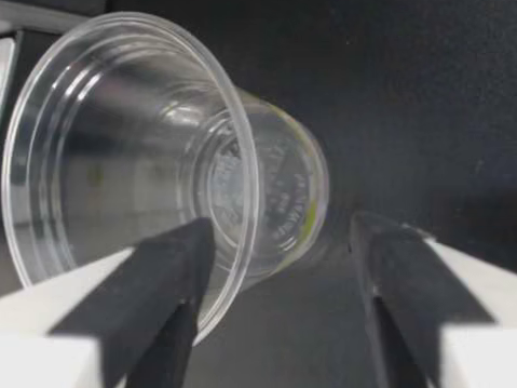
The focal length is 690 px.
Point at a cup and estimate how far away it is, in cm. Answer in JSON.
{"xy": [135, 139], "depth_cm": 23.3}
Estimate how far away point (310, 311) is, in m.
0.232
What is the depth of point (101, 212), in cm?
22.8
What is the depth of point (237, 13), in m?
0.246
